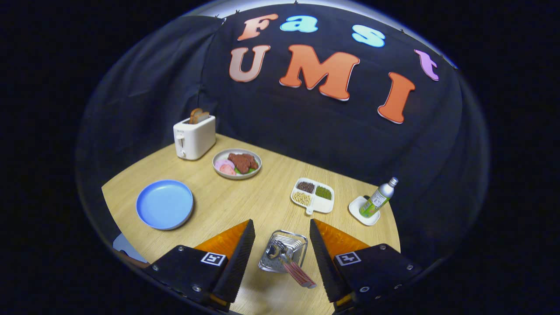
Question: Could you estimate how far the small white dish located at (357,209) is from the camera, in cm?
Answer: It's roughly 44.1 cm from the lens.

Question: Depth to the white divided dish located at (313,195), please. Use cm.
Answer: Close to 47.4 cm.

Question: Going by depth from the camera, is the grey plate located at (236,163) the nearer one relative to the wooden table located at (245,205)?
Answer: no

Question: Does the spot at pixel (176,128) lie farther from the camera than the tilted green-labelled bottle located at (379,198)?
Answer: yes

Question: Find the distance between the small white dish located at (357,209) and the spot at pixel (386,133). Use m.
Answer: About 0.418 m.

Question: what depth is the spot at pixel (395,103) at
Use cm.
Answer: Roughly 43.7 cm from the viewpoint.

